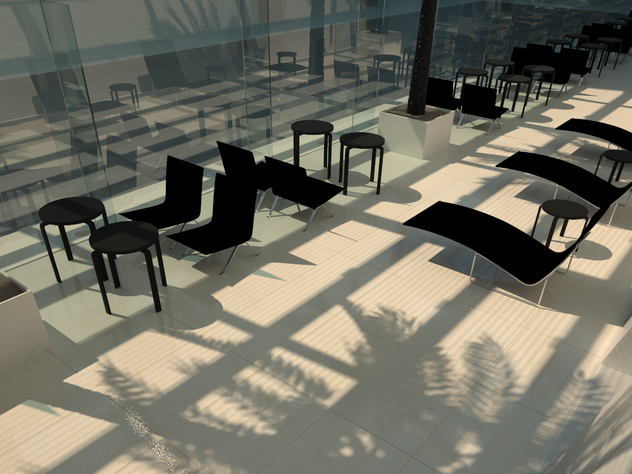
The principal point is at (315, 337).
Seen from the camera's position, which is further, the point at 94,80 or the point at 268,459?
the point at 94,80

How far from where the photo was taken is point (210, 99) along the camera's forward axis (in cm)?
765

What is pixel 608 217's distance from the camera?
7.86 m

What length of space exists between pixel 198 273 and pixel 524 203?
16.6 feet

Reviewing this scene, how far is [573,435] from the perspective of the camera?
175 inches

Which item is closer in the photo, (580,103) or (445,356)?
(445,356)

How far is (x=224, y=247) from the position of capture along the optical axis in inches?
247

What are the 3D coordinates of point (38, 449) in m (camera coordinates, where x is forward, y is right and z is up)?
(4.23, -2.18, -0.88)

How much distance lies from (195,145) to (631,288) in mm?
6037

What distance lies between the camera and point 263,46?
7500 millimetres

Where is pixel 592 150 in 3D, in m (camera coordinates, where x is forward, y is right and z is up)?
(10.27, 5.27, 3.57)

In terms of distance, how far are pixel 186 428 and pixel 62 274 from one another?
10.1 feet

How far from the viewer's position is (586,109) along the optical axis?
12.6m

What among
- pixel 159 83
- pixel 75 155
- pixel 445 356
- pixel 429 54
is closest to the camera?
pixel 445 356

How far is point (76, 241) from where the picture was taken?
6.90 meters

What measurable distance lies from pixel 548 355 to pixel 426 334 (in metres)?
1.20

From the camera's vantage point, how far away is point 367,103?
10.1 metres

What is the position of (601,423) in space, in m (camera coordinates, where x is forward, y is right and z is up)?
(2.86, 1.52, -0.46)

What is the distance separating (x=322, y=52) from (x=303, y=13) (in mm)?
782

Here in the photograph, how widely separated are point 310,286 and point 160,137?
122 inches

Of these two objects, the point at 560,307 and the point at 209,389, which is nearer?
the point at 209,389

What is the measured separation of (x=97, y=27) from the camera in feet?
19.8

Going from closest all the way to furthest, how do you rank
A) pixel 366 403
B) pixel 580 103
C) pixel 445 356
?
pixel 366 403
pixel 445 356
pixel 580 103
